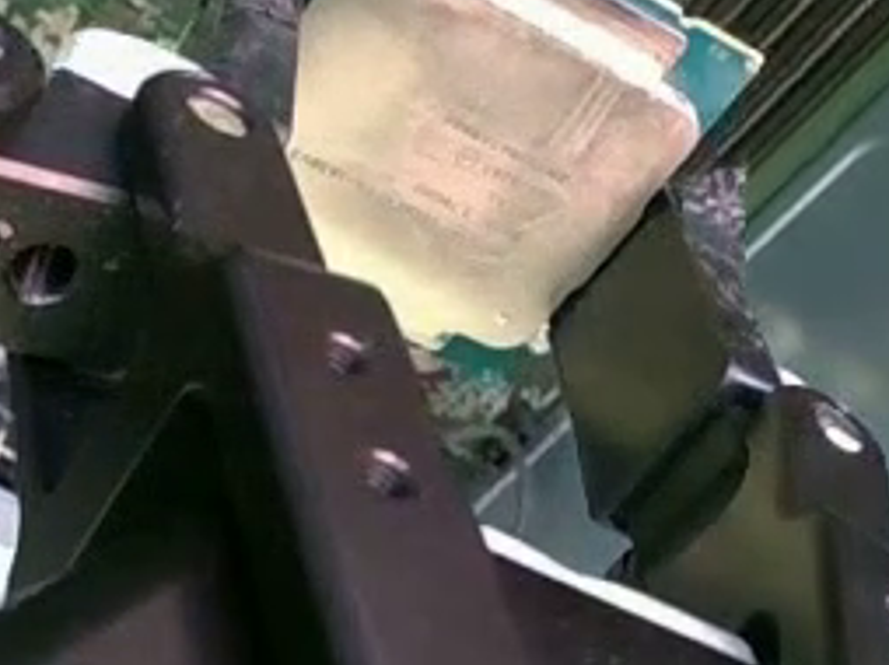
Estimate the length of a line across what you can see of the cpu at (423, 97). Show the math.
Real size: about 4.2 cm
Opposite edges: (298, 20), (632, 225)
Apparent size = sqrt((632 - 298)^2 + (225 - 20)^2) = 392 px
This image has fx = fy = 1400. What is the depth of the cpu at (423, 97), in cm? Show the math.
Distance = focal length * real size / apparent size = 1400 * 4.2 / 392 = 15.0 cm
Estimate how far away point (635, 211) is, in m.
0.149
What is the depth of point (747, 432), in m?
0.123
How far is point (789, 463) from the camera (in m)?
0.112
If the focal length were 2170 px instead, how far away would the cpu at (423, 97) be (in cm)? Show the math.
Distance = focal length * real size / apparent size = 2170 * 4.2 / 392 = 23.2 cm
